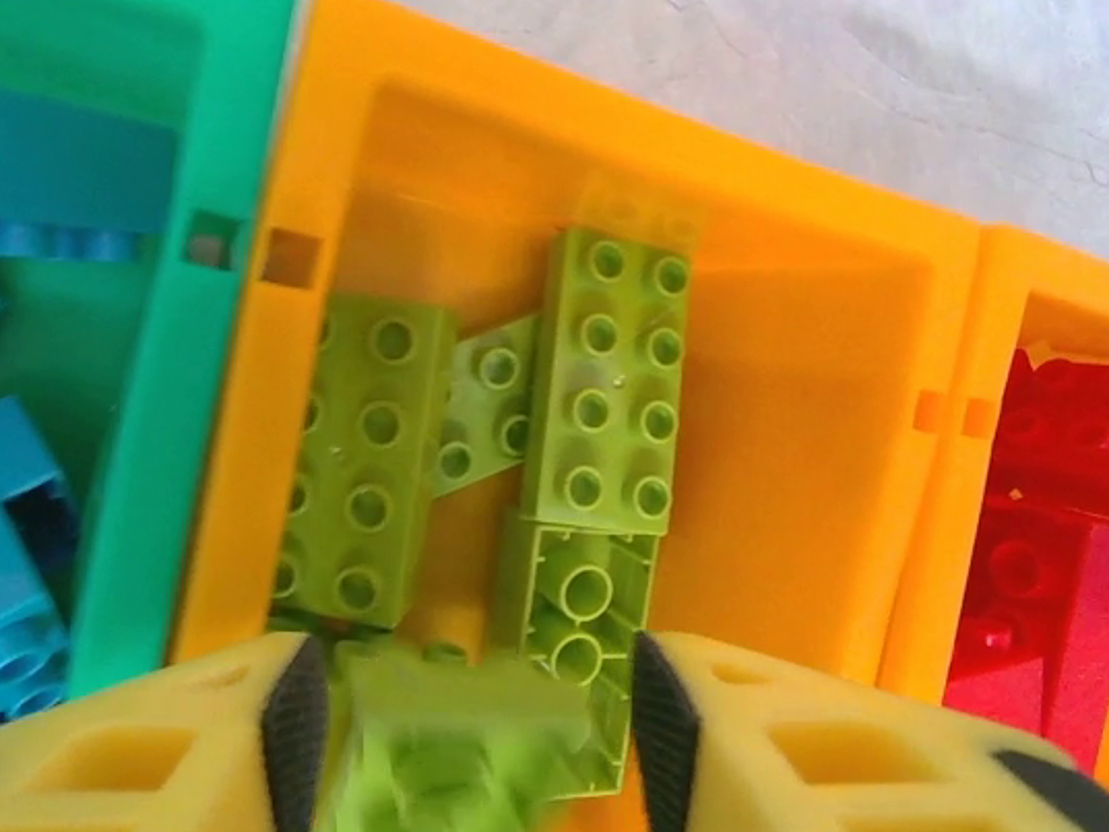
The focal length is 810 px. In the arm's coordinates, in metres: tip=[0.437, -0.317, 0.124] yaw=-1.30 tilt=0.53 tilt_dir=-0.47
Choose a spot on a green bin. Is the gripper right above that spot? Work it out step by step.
Green bin: at (164, 407)
Going straight down, the gripper lands at: (348, 531)
Gap right in the picture ≈ -0.033 m
Gap up in the picture ≈ 0.031 m
Picture right, in the arm's axes = (cos(yaw), sin(yaw)) = (cos(-1.30), sin(-1.30)) = (0.267, -0.964)
Picture up, in the arm's axes = (-sin(yaw), cos(yaw)) = (0.964, 0.267)
Move = gap right * picture right + gap up * picture up = -0.033 * (0.267, -0.964) + 0.031 * (0.964, 0.267) = (0.021, 0.040) m
Goal = tip + move = (0.437, -0.317) + (0.021, 0.040) = (0.458, -0.277) m
Length of the move = sqrt(0.021^2 + 0.040^2) = 0.045 m
Lined up (within 0.02 m)? 0.045 >= 0.02, so no
